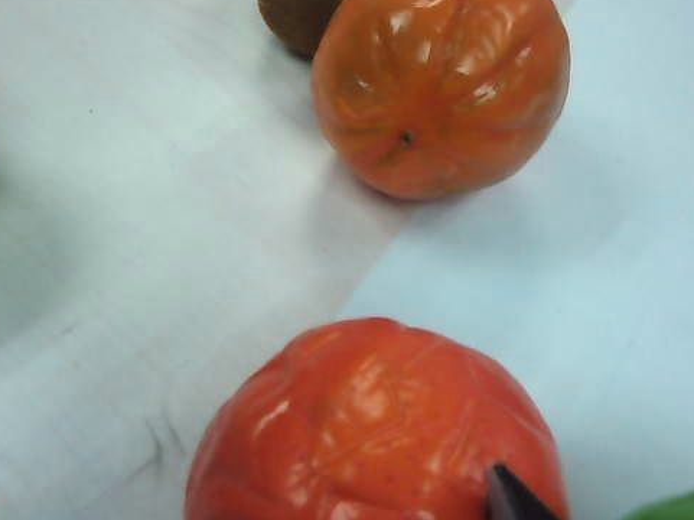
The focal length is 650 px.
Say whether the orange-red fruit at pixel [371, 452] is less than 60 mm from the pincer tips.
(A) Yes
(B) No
A
